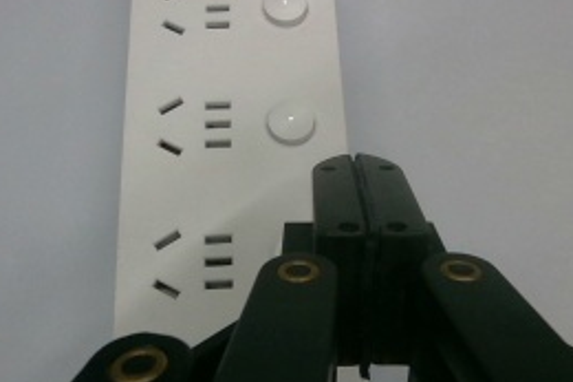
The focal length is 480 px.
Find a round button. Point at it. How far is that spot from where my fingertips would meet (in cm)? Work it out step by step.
Where the fingertips would meet: at (362, 227), depth ≈ 11.2 cm
Round button: at (285, 3), depth ≈ 16.0 cm
Forward = object depth - fingertip depth = 16.0 - 11.2 = 4.8 cm
Right of the fingertips ≈ -2.1 cm
Down from the fingertips ≈ -7.4 cm
Straight-line distance = sqrt(forward^2 + right^2 + down^2) = sqrt(4.8^2 + (-2.1)^2 + (-7.4)^2) = 9.1 cm
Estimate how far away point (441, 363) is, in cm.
7.2
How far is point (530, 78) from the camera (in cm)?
19.2
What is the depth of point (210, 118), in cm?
14.9
